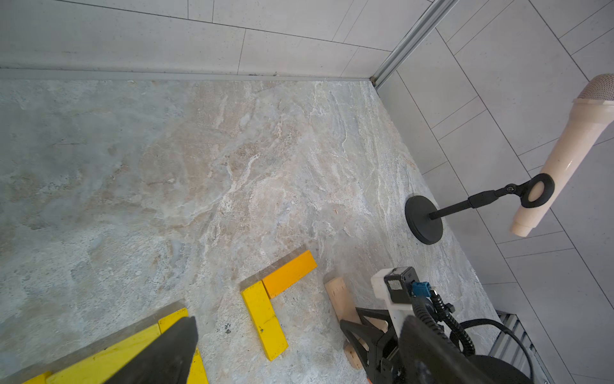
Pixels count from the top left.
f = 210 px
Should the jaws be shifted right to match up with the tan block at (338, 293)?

Yes.

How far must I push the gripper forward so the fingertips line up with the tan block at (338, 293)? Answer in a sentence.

Counting only the direction the gripper points, the tan block at (338, 293) is ahead of the jaw tips by 18.2 cm.

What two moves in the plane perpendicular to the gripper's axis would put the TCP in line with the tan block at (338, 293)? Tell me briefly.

You'd move 6.5 cm to the right and 19.0 cm down.

